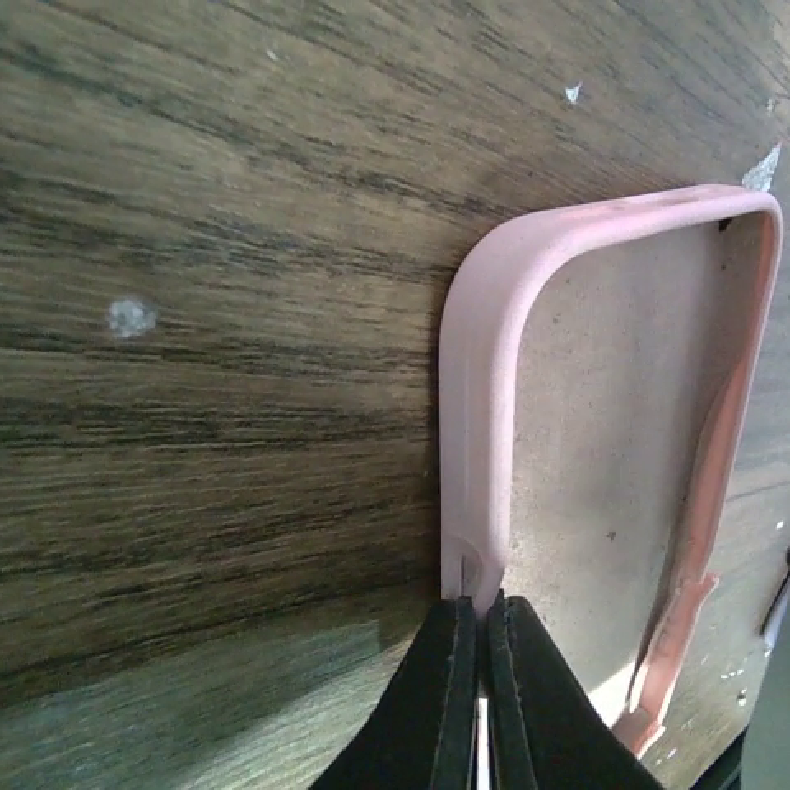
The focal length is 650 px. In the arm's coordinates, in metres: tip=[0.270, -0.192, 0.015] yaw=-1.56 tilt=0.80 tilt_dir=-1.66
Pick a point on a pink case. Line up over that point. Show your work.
Pink case: pixel (501, 278)
Spot straight below the gripper: (438, 602)
Error right in the picture: about 0.006 m
Error up in the picture: about 0.053 m
Picture right, in the arm's axes = (cos(yaw), sin(yaw)) = (cos(-1.56), sin(-1.56)) = (0.011, -1.000)
Picture up, in the arm's axes = (-sin(yaw), cos(yaw)) = (1.000, 0.011)
Move = error right * picture right + error up * picture up = 0.006 * (0.011, -1.000) + 0.053 * (1.000, 0.011) = (0.053, -0.005) m
Target = tip + move = (0.270, -0.192) + (0.053, -0.005) = (0.323, -0.197) m
Distance to move = sqrt(0.053^2 + (-0.005)^2) = 0.053 m
Lined up before the move (within 0.02 m)? 0.053 >= 0.02, so no
